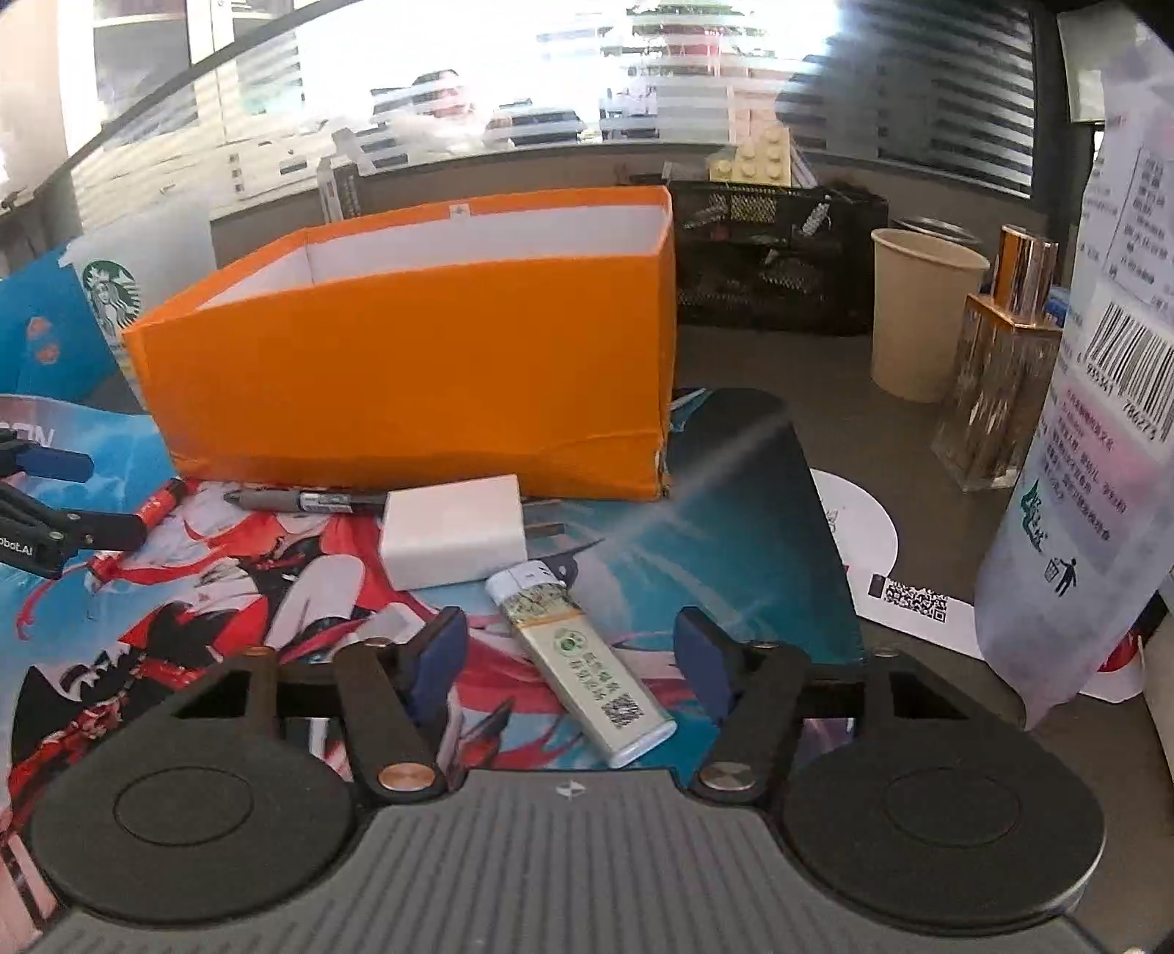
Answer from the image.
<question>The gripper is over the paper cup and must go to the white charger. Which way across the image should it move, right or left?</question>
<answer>left</answer>
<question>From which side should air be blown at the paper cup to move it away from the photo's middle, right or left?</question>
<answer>left</answer>
